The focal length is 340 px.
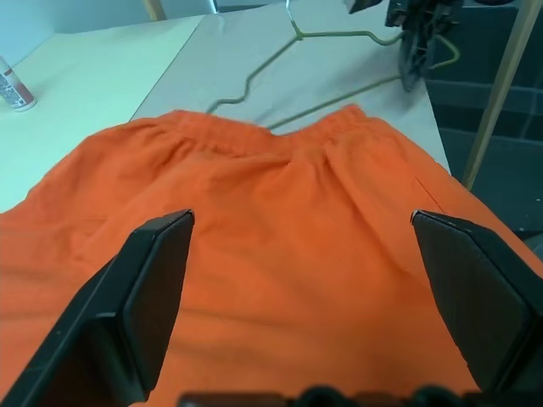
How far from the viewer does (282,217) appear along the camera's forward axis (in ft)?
0.913

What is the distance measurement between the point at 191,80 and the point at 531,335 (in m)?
0.509

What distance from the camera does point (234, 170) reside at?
0.966 ft

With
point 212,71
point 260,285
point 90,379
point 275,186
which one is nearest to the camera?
point 90,379

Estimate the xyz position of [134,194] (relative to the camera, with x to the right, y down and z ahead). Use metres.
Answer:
(-0.128, -0.008, 0.319)

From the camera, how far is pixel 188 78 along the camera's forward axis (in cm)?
50.5

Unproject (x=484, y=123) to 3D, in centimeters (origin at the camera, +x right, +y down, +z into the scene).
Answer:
(50.7, -18.7, 77.4)

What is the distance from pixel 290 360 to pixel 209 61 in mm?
477

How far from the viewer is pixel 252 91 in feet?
1.457

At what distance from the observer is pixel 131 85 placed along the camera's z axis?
52.3 cm

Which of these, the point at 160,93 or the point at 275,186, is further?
the point at 160,93

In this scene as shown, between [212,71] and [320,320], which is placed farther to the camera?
[212,71]

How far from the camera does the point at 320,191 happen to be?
0.911ft

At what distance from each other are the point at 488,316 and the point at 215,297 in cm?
18.9

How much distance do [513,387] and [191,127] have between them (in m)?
0.357

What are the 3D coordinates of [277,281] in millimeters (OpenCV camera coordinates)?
(6, 56, 240)

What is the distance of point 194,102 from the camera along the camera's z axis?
45.2 centimetres

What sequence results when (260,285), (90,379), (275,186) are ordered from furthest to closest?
1. (275,186)
2. (260,285)
3. (90,379)

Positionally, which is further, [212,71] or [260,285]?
[212,71]

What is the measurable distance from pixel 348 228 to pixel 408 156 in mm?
79

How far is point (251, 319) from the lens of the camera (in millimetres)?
217

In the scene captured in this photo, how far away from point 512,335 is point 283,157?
257mm

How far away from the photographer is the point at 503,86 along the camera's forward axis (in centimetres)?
69.5
